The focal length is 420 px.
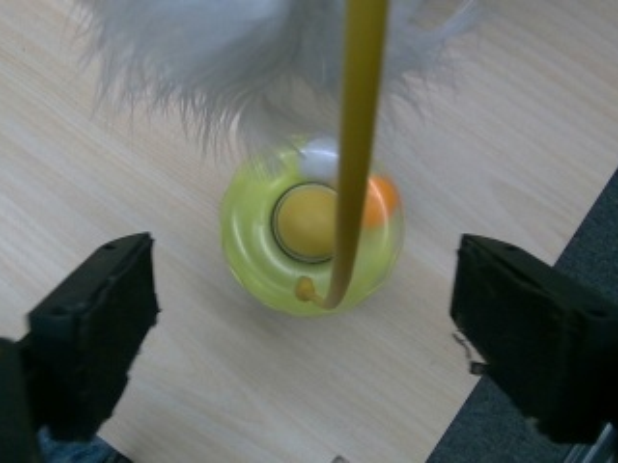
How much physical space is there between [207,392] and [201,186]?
119 millimetres

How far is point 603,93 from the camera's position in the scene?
273mm

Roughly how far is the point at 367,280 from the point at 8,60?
0.245 meters

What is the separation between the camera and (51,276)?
0.748ft

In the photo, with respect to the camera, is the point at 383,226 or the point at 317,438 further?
the point at 317,438

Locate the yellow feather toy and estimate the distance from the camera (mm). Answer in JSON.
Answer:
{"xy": [309, 236], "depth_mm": 186}

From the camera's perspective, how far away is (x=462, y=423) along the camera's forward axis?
0.896 metres

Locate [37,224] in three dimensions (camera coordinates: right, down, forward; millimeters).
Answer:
(-158, -4, 229)

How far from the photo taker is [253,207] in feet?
0.619

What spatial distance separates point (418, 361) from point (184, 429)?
139 millimetres

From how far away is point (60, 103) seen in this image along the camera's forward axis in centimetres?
23.5

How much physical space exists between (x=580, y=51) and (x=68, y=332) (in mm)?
319

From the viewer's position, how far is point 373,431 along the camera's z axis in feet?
0.799

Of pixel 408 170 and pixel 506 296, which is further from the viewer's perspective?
pixel 408 170

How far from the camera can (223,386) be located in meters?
0.235

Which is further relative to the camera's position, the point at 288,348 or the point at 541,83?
the point at 541,83

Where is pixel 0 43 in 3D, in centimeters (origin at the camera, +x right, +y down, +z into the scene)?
(-18.5, -11.4, 23.3)

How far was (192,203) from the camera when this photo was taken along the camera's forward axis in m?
0.240
